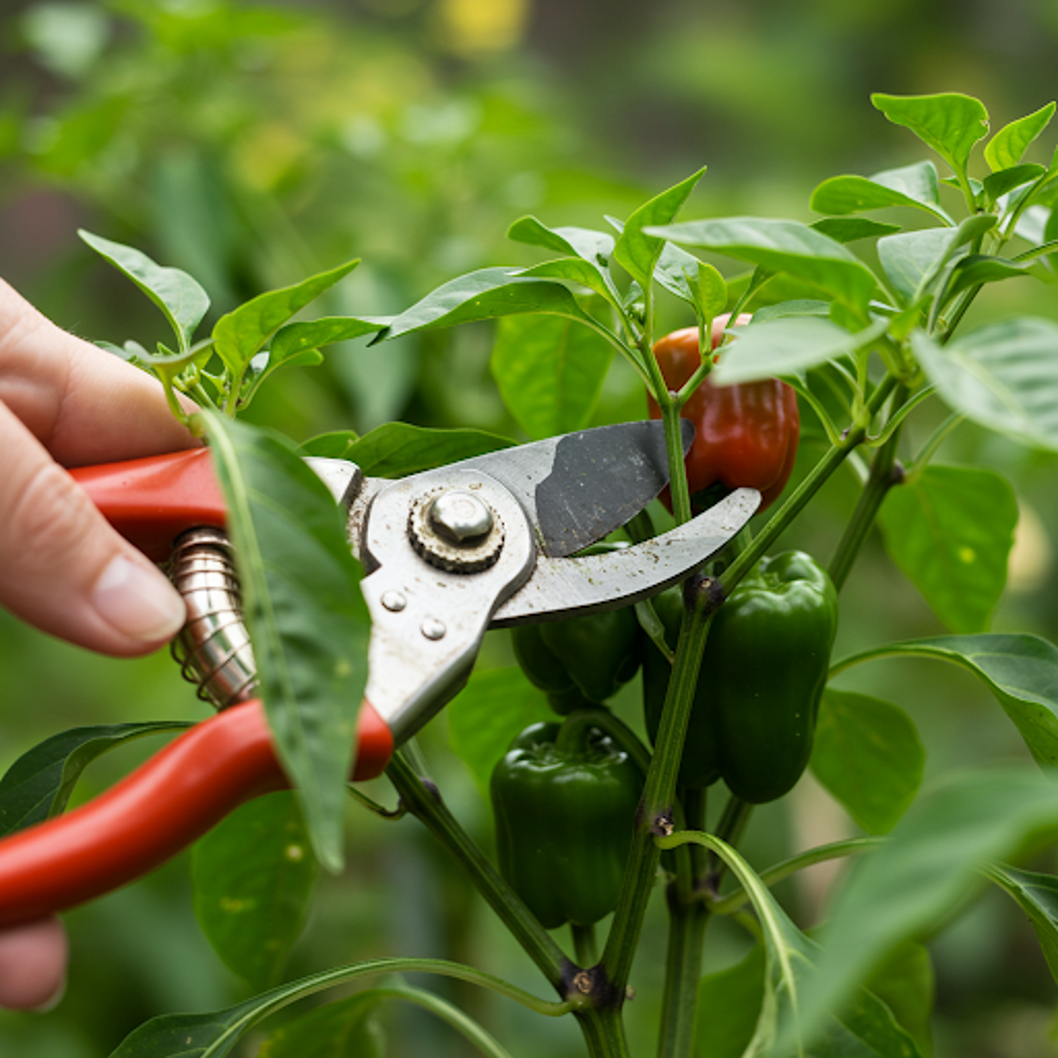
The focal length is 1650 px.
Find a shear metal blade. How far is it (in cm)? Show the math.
Position in the image: (625, 569)
Edges: (490, 625), (759, 505)
Span in the image = √((759 - 490)² + (625 - 505)²) = 295 px
True span ≈ 5.7 cm
Distance from the camera = focal length · true span / span in the image = 1650 · 5.7 / 295 = 31.9 cm
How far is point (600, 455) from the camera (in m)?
0.343
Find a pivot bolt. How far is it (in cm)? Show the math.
Position in the image: (455, 532)
Edges: (412, 511), (501, 550)
Span in the image = √((501 - 412)² + (550 - 511)²) = 97 px
True span ≈ 1.9 cm
Distance from the camera = focal length · true span / span in the image = 1650 · 1.9 / 97 = 32.3 cm
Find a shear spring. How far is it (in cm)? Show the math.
Position in the image: (211, 620)
Edges: (197, 530), (226, 707)
Span in the image = √((226 - 197)² + (707 - 530)²) = 179 px
True span ≈ 3.3 cm
Distance from the camera = focal length · true span / span in the image = 1650 · 3.3 / 179 = 30.4 cm
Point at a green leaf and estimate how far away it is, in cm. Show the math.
Position in the image: (298, 616)
Edges: (261, 430), (339, 864)
Span in the image = √((339 - 261)² + (864 - 430)²) = 441 px
True span ≈ 6.8 cm
Distance from the camera = focal length · true span / span in the image = 1650 · 6.8 / 441 = 25.4 cm
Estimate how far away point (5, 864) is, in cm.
27.4
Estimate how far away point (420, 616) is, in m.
0.314
